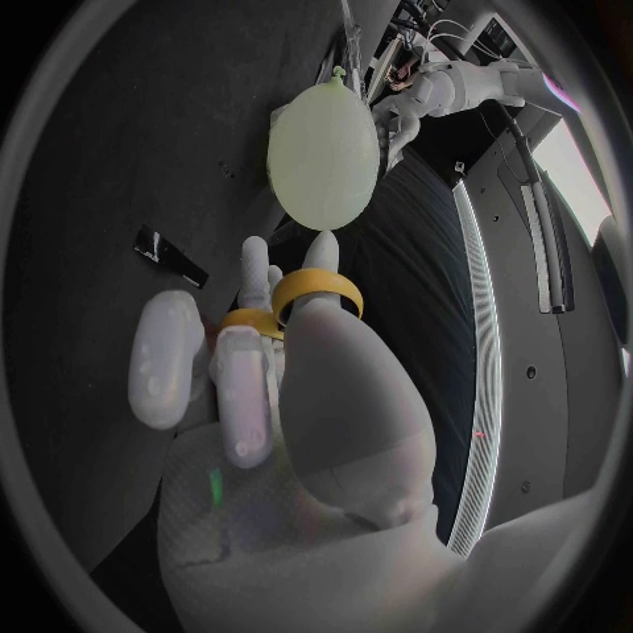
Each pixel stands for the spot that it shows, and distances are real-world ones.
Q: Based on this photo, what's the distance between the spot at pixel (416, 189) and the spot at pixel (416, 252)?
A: 33 in
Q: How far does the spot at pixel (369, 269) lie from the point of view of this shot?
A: 37 in
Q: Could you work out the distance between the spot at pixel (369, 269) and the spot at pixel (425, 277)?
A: 20 in
